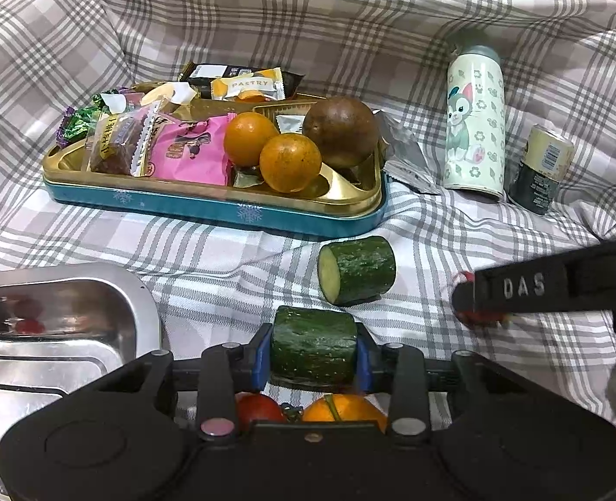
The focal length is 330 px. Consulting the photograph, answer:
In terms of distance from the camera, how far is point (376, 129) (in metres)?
0.240

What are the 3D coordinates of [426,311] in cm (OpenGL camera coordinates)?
(7.4, -3.8, -19.0)

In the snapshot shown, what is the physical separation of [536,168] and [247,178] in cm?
29.2

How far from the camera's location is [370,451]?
0.053m

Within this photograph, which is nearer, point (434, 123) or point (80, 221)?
point (80, 221)

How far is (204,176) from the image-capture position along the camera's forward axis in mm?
212

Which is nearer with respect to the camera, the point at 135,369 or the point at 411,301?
the point at 135,369

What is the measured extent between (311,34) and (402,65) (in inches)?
4.43

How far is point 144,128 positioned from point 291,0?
0.194m

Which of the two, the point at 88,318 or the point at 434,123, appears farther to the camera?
the point at 434,123

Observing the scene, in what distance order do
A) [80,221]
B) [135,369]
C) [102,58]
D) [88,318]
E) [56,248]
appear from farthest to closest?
[102,58] > [80,221] > [56,248] > [88,318] > [135,369]

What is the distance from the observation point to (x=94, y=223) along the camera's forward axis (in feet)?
0.680

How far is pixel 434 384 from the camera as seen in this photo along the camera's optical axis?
0.090m

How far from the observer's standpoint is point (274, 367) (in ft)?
0.423

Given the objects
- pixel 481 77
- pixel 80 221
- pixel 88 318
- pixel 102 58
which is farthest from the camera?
pixel 102 58

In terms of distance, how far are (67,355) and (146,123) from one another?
0.165m

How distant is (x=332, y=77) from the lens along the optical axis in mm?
344

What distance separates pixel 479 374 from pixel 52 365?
7.82 inches

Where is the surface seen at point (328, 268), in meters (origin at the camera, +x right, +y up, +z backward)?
(0.011, -0.010, -0.179)

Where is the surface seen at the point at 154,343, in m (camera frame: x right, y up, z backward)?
(-0.065, -0.039, -0.123)

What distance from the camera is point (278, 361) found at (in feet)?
0.420

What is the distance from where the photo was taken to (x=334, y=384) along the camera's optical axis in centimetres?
13.0

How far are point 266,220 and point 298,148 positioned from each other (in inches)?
2.04
